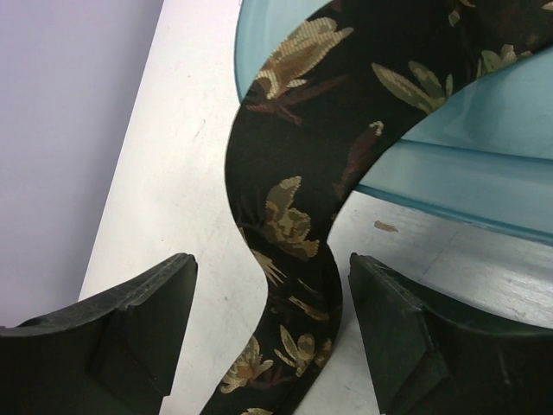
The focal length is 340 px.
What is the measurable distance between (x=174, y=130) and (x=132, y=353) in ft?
0.98

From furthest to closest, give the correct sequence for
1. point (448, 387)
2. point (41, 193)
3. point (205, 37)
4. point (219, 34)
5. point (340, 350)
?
point (41, 193) > point (205, 37) > point (219, 34) > point (340, 350) > point (448, 387)

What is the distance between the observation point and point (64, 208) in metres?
0.46

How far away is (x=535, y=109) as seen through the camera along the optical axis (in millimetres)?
127

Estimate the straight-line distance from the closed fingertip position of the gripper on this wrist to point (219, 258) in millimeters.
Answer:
108

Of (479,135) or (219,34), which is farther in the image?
(219,34)

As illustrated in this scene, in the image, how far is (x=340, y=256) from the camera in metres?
0.17

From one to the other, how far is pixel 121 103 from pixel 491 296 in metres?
0.50

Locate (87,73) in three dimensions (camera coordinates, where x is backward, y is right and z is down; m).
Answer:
(-0.445, -0.247, -0.176)

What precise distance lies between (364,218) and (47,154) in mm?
436

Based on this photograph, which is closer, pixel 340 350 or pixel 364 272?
pixel 364 272

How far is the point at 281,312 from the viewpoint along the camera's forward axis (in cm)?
16.7

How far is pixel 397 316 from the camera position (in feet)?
0.32

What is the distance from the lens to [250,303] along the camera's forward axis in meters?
0.21

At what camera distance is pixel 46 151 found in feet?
1.42

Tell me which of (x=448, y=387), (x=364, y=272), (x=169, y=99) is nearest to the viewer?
(x=448, y=387)

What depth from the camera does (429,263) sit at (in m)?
0.14

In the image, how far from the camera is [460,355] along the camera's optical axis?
2.52 inches

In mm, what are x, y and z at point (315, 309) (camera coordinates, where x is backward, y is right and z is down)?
(-151, 18, 46)

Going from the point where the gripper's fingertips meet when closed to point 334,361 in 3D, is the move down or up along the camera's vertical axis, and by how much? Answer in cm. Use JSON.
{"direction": "down", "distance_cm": 5.7}

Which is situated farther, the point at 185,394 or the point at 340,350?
the point at 185,394

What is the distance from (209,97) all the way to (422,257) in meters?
0.24

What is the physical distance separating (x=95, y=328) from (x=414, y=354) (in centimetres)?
7.5

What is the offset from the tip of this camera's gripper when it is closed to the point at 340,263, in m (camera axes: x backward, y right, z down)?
(-0.025, 0.036, 0.010)

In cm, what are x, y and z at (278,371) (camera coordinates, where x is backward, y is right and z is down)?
(-17.1, 0.2, 8.3)

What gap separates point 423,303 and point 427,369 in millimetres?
16

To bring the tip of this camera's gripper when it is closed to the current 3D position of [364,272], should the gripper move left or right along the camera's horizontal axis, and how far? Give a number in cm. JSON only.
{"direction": "right", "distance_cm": 3.8}
